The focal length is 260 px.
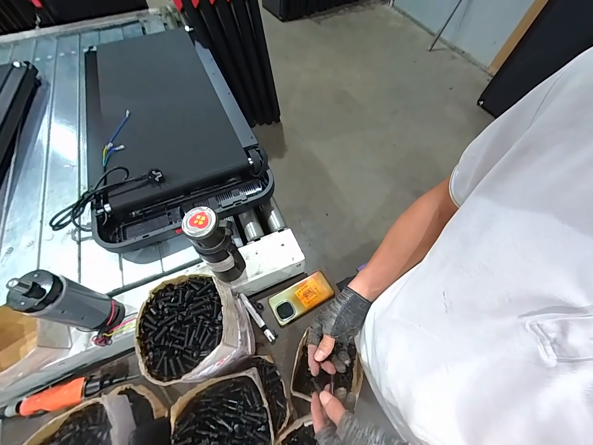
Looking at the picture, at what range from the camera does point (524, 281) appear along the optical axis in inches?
8.29

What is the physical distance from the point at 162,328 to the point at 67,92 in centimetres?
137.0

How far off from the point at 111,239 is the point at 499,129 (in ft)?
2.695

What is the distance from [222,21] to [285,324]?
1414mm

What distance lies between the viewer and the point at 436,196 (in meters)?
0.430

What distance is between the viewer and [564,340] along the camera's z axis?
18.1cm

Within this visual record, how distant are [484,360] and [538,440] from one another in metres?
0.059

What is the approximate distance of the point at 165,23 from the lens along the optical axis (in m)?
1.306

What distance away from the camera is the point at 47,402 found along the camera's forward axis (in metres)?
0.545

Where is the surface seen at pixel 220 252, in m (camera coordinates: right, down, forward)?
(-0.152, 0.061, 0.519)

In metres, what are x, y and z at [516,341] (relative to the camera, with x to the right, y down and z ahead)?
(0.185, 0.100, 0.217)

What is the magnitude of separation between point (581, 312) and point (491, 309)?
67 mm

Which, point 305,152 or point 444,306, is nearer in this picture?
point 444,306

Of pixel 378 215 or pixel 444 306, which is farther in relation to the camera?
pixel 378 215

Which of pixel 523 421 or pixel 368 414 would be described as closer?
pixel 523 421

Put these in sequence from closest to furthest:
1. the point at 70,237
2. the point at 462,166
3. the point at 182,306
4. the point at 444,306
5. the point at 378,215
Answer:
the point at 444,306, the point at 462,166, the point at 182,306, the point at 70,237, the point at 378,215

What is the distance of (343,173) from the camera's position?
175.0 cm

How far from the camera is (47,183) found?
805 mm

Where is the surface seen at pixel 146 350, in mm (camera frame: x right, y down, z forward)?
(-236, 201, 406)

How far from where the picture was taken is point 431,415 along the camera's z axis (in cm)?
30.8

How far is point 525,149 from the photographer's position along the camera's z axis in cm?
22.7

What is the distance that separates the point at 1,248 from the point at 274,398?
0.813 m

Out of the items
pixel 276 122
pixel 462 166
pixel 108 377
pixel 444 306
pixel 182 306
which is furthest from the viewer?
pixel 276 122
